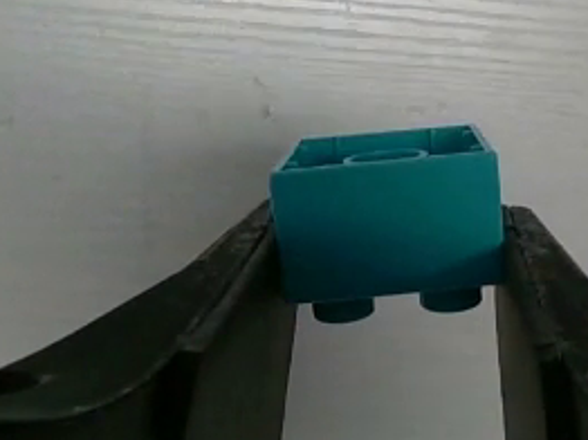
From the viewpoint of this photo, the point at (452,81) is 0.249 m away.
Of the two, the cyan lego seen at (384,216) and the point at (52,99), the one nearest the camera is the cyan lego seen at (384,216).
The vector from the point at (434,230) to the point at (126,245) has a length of 0.145 m.
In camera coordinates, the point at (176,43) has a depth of 0.245 m.
